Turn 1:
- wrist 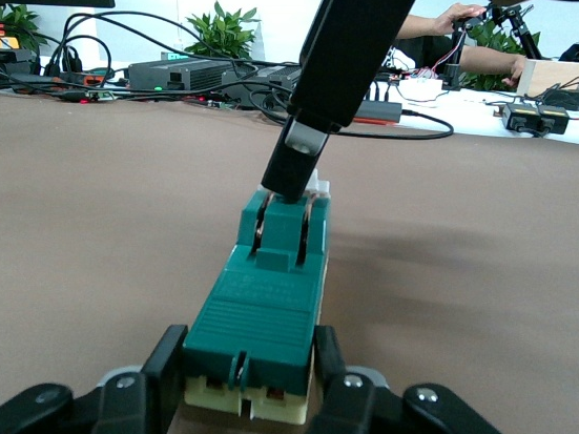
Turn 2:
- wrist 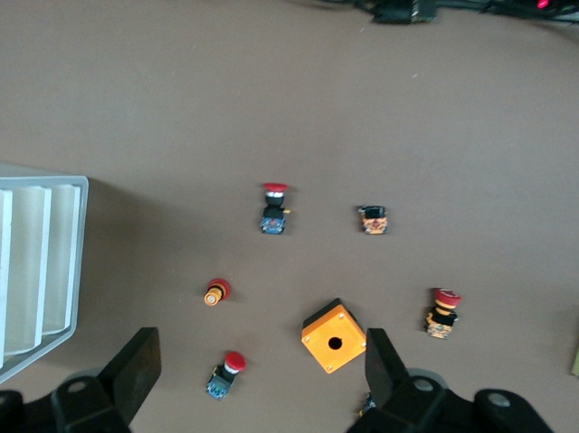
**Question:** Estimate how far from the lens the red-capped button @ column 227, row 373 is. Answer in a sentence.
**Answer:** From the lens, the red-capped button @ column 227, row 373 is about 0.590 meters away.

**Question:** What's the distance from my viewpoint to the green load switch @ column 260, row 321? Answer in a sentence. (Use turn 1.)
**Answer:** The green load switch @ column 260, row 321 lies at roughly 0.152 meters from the camera.

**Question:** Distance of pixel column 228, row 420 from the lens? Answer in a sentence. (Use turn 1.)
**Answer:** Measured from the camera, pixel column 228, row 420 is 0.146 meters away.

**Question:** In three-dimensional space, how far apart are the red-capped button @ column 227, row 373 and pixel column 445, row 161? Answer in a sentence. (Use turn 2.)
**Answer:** The red-capped button @ column 227, row 373 and pixel column 445, row 161 are 0.499 meters apart.

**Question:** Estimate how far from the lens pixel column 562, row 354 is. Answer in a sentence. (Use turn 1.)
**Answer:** The camera is separated from pixel column 562, row 354 by 0.189 meters.

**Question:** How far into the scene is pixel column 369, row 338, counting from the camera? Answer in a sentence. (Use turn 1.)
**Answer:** Pixel column 369, row 338 lies at roughly 0.191 meters from the camera.

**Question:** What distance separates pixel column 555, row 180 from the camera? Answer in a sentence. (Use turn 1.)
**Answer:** The camera sees pixel column 555, row 180 at a depth of 0.425 meters.

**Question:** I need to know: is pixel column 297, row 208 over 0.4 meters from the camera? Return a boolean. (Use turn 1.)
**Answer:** false

